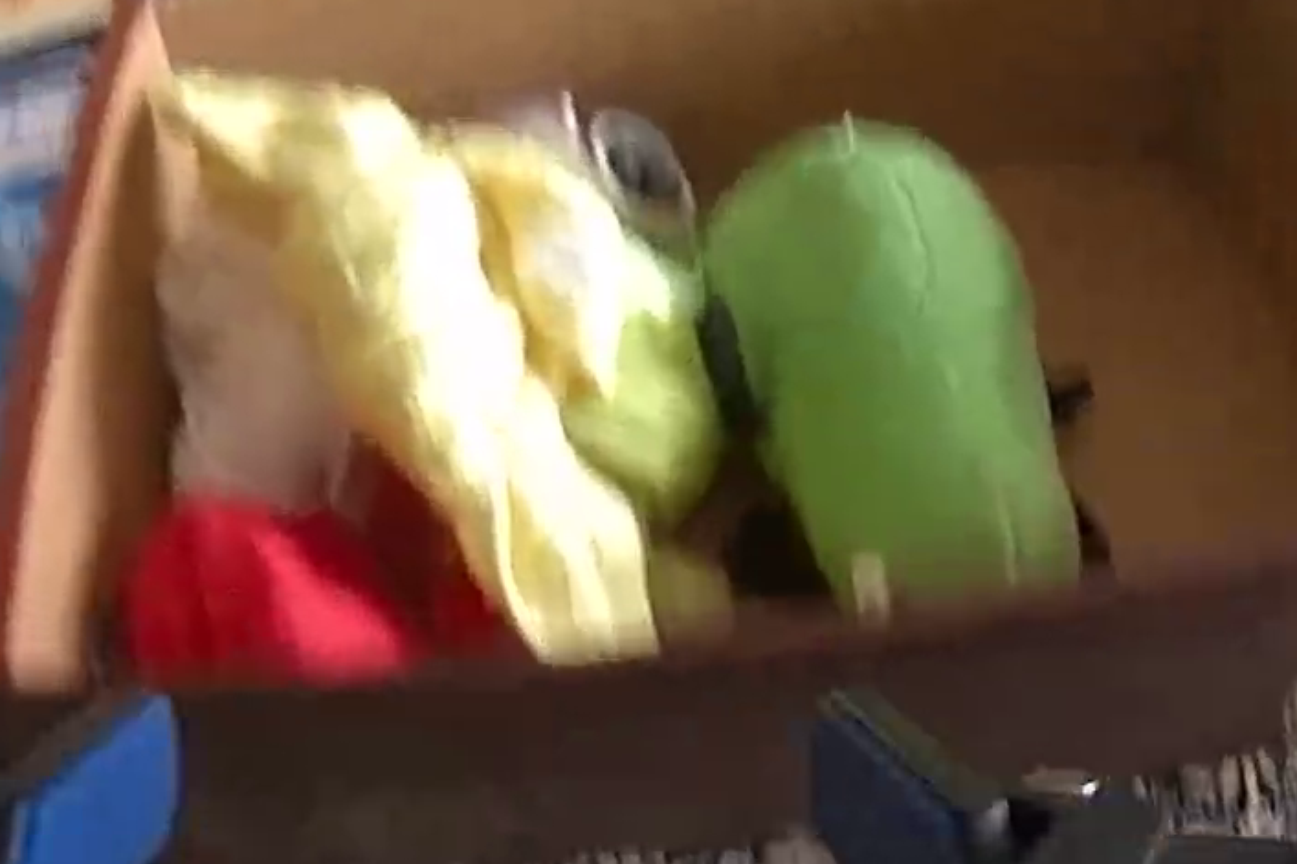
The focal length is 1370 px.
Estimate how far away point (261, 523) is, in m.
0.267
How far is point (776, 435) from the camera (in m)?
0.304
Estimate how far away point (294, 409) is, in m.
0.305
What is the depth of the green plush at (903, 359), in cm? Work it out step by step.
True size ≈ 7.1 cm
Edges: (737, 394), (1036, 333)
Size in the image = √((1036 - 737)² + (394 - 333)²) = 305 px
Depth = focal length · true size / size in the image = 1370 · 7.1 / 305 = 31.9 cm
